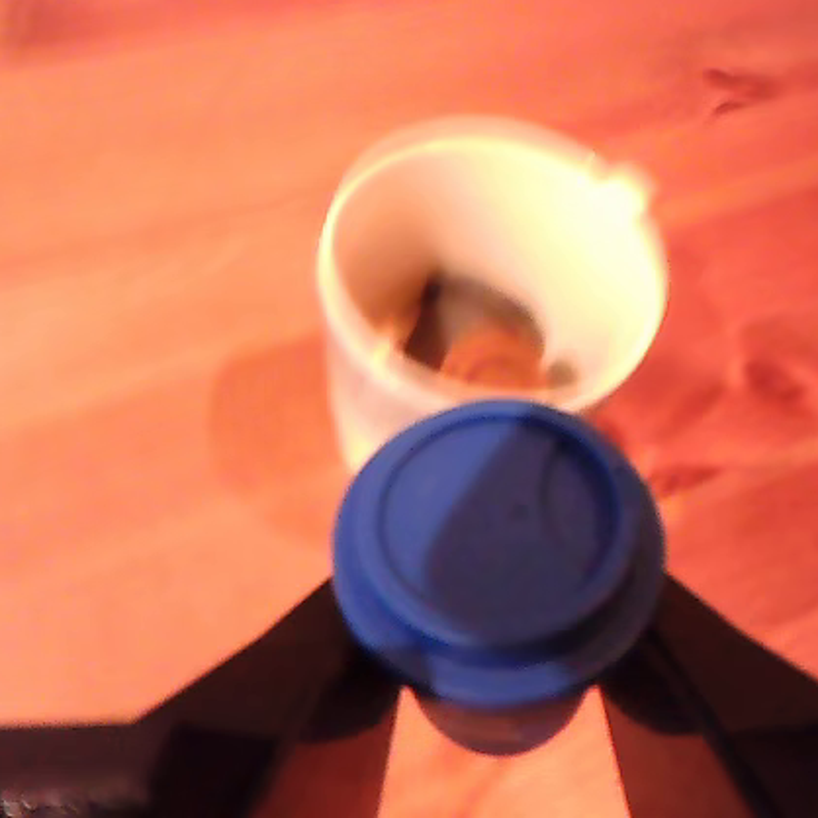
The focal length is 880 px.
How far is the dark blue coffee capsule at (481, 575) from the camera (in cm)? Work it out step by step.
True size ≈ 3.4 cm
Endpoints: (389, 669), (613, 444)
Size in pixels = √((613 - 389)² + (669 - 444)²) = 317 px
Distance from the camera = focal length × true size / size in pixels = 880 × 3.4 / 317 = 9.4 cm
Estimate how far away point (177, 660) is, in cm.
23.1
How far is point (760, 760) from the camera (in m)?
0.065
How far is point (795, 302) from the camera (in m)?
0.326
